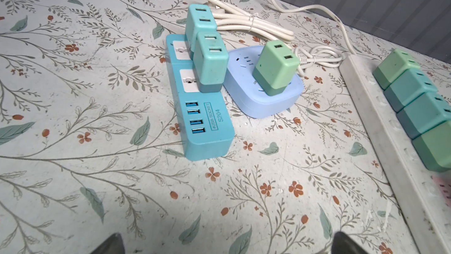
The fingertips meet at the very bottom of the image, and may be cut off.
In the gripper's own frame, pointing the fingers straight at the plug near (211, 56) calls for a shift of 12 mm left and 53 mm up.
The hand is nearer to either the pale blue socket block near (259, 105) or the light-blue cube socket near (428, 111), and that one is the pale blue socket block.
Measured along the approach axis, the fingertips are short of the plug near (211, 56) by 143 mm.
